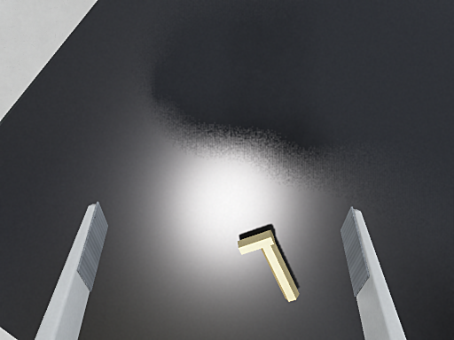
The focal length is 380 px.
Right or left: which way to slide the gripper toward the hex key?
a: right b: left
a
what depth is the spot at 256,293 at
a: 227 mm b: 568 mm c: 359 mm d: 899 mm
a
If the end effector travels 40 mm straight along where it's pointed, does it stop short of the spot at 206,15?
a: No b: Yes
b
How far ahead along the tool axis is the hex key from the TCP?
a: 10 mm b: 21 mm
b
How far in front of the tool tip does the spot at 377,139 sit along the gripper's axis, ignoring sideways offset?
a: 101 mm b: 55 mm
b
